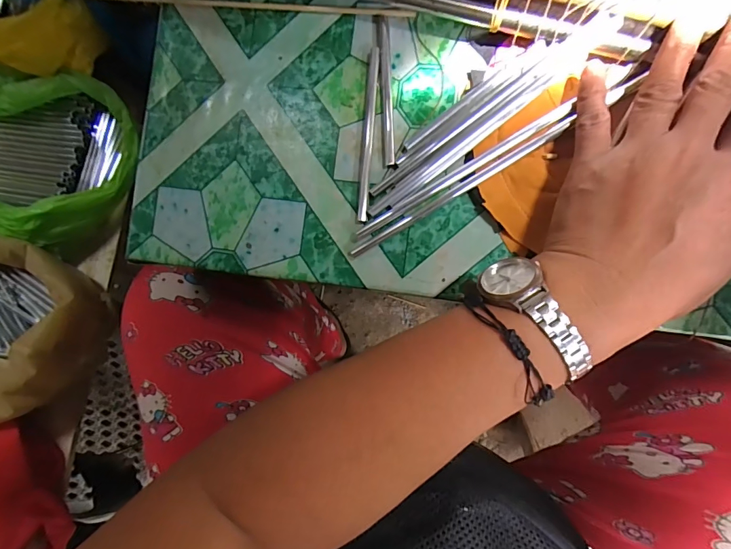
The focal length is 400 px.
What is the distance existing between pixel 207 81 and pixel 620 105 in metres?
0.264

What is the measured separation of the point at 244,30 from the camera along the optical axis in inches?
11.19

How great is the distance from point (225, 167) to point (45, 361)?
263 millimetres

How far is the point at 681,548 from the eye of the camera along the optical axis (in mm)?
285

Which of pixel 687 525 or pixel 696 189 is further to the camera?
pixel 687 525

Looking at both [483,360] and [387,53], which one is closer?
[483,360]

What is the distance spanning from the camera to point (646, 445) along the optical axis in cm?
33.6

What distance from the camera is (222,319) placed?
367 millimetres

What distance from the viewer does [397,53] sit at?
27.0cm

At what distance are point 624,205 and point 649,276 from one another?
3.7 cm

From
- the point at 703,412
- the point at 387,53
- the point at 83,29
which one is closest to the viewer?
the point at 387,53

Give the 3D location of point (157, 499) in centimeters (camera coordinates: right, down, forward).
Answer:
(-9.8, 10.5, 18.4)

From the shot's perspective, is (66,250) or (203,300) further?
(66,250)

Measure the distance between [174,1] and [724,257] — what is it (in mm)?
369

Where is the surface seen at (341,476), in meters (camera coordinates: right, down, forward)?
(-0.012, 0.095, 0.187)

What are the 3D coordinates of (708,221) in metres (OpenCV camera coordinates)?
(0.159, -0.024, 0.192)

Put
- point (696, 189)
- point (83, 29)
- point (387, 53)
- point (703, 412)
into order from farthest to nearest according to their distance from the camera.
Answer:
point (83, 29)
point (703, 412)
point (387, 53)
point (696, 189)

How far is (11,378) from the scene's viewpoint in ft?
1.150

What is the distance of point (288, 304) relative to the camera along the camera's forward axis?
1.451 ft

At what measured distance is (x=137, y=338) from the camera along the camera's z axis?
0.354 meters

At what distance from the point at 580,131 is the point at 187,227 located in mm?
253

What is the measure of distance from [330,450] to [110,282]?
1.237 feet

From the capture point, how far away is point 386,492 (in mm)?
203
